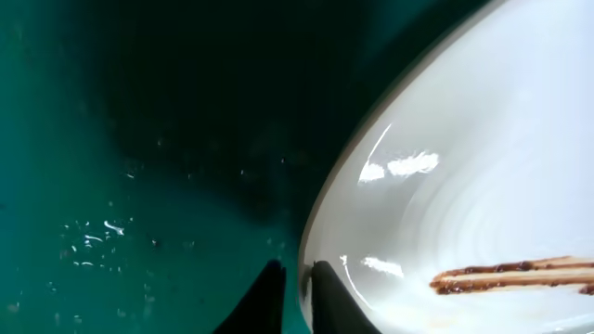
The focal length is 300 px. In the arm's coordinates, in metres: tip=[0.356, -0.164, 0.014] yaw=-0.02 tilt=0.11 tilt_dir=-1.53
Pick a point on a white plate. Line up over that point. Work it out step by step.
White plate: at (458, 190)
Going straight down, the gripper lands at: (295, 232)
Error right in the picture ~ 0.055 m
Error up in the picture ~ 0.020 m
Picture right, in the arm's axes = (cos(yaw), sin(yaw)) = (cos(-0.02), sin(-0.02)) = (1.000, -0.020)
Picture up, in the arm's axes = (-sin(yaw), cos(yaw)) = (0.020, 1.000)
Move = error right * picture right + error up * picture up = 0.055 * (1.000, -0.020) + 0.020 * (0.020, 1.000) = (0.055, 0.019) m
Target = tip + move = (0.356, -0.164) + (0.055, 0.019) = (0.411, -0.145) m
Distance to move = sqrt(0.055**2 + 0.019**2) = 0.058 m
Lined up already (within 0.02 m)? 0.058 >= 0.02, so no
